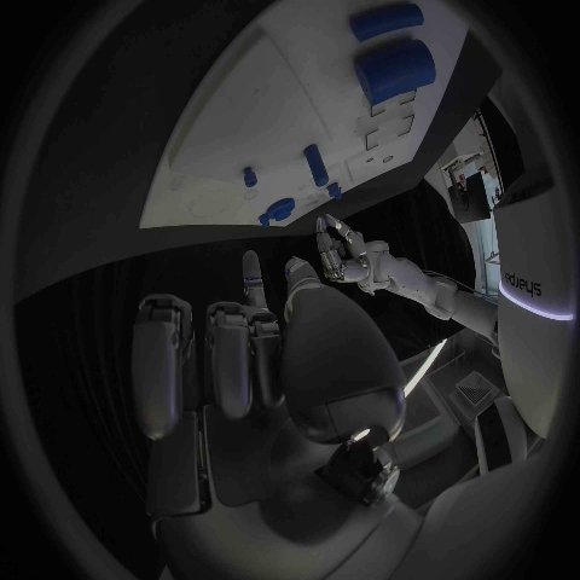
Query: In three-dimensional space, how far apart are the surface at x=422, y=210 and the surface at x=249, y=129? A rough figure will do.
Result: 153 centimeters
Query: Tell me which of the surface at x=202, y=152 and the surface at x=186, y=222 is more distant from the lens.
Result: the surface at x=186, y=222
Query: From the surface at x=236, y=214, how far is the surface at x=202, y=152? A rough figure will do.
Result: 18 centimeters
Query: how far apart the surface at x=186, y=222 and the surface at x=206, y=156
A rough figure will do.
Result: 14 centimeters
